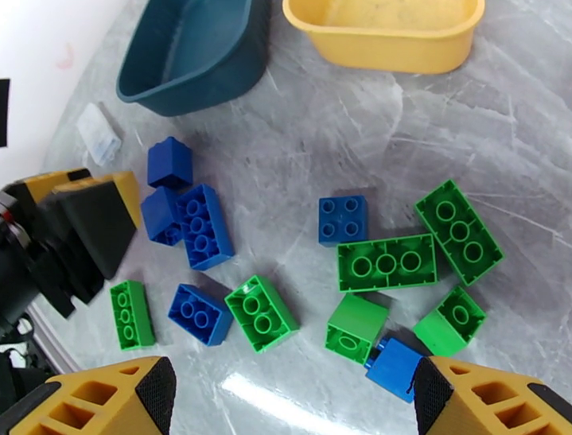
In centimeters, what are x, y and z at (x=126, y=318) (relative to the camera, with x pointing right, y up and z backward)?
(-15.3, -9.7, -28.4)

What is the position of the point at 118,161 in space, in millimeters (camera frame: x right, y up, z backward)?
(-203, 66, -365)

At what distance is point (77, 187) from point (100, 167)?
0.849 feet

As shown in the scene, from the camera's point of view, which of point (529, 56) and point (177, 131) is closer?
point (529, 56)

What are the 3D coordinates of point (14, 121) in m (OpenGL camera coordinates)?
(-0.526, 0.181, -0.454)

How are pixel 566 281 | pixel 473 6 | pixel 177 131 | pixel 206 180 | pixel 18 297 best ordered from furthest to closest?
1. pixel 177 131
2. pixel 206 180
3. pixel 473 6
4. pixel 566 281
5. pixel 18 297

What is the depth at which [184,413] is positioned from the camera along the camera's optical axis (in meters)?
0.255

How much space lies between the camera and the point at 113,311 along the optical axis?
0.932ft

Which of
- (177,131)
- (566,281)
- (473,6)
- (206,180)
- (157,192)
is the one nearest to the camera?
(566,281)

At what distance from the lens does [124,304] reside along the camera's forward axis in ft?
0.935

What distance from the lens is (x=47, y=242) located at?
146 mm

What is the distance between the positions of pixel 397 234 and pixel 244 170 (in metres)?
0.139

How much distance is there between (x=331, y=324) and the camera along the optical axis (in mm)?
197

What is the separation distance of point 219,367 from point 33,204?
197 mm

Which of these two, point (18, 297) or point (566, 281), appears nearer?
point (18, 297)

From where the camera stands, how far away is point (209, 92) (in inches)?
11.20

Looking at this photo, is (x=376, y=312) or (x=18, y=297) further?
(x=376, y=312)

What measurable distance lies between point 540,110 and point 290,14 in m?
0.215

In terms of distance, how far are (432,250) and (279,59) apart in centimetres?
22.9

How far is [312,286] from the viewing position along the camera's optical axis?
24.1cm

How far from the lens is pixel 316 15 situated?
0.272 metres

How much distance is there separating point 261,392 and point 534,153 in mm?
278

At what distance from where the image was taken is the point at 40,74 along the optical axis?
47.0 cm
